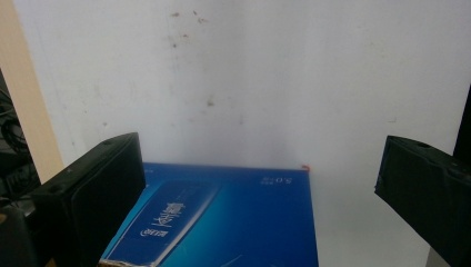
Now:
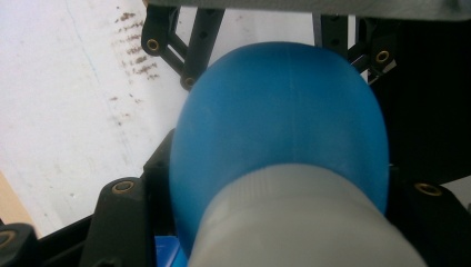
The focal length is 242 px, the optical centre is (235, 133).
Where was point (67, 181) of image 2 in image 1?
[103, 107]
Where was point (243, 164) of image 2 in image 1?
out of view
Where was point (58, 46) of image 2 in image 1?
out of view
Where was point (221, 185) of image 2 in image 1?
out of view
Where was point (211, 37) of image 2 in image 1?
moved
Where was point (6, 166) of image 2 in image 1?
[45, 81]
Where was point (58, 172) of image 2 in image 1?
[96, 96]
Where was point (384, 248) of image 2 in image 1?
out of view
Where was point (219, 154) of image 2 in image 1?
out of view
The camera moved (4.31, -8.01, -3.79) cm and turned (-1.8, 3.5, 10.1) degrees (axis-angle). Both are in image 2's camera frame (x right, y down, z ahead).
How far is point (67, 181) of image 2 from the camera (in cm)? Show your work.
In image 1: (103, 107)
Lens distortion: small
With the camera's turn undone = (103, 107) rotated by (1.8, -3.5, -10.1) degrees = (80, 124)
Shift in y = 124 - 181 = -57 px
Pixels from centre = 124 - 133 = -9 px
Depth = (focal length * move down - pixels from centre * move ahead) / shift = (242 * (-8.01) - (-9) * (-3.79)) / (-57) = (-1938.42 - 34.11) / (-57) = -1972.53 / (-57) = 34.6 cm
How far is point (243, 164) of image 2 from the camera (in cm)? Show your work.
In image 1: out of view, so can't triangulate
Estimated depth ~ 7.3 cm
